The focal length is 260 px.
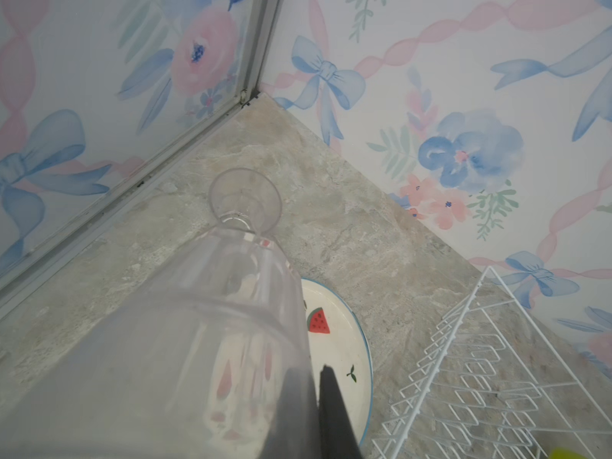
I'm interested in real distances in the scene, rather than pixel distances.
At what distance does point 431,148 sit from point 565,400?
55.9 centimetres

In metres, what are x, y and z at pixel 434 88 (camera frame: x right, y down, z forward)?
(0.200, -0.204, 0.403)

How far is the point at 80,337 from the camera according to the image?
257mm

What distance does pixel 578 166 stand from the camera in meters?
0.385

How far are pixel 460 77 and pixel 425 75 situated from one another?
0.048 meters

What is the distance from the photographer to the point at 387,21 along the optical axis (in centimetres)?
37.4

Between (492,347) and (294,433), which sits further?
(492,347)

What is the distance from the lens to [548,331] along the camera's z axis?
585mm

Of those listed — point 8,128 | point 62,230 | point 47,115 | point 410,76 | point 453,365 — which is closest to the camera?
point 8,128

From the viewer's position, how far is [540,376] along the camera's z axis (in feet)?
1.689

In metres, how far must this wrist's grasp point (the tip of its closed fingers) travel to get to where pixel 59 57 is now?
0.296

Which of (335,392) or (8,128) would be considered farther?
(8,128)

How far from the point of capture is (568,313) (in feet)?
1.829

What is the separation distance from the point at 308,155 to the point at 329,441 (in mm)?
464

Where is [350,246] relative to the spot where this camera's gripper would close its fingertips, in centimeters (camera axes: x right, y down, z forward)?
(7.7, -2.4, 35.1)

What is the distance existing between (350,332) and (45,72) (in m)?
0.391

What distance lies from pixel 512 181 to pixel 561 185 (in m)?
0.063

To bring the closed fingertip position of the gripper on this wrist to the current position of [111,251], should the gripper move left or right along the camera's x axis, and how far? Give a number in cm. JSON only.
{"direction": "left", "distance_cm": 22.5}

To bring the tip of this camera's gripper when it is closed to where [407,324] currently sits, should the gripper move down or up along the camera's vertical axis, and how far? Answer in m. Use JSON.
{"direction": "down", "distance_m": 0.097}

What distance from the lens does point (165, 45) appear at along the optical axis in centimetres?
30.4

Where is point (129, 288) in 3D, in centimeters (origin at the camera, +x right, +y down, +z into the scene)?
(-20.1, 6.3, 29.1)

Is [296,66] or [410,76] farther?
[296,66]

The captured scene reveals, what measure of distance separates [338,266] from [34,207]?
0.378m

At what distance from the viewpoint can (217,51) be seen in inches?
15.73

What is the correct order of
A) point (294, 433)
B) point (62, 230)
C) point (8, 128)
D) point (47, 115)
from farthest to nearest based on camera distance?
1. point (62, 230)
2. point (47, 115)
3. point (8, 128)
4. point (294, 433)

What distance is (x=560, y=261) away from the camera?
49.1cm

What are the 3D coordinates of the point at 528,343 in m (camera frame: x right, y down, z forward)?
(0.472, 0.227, 0.538)
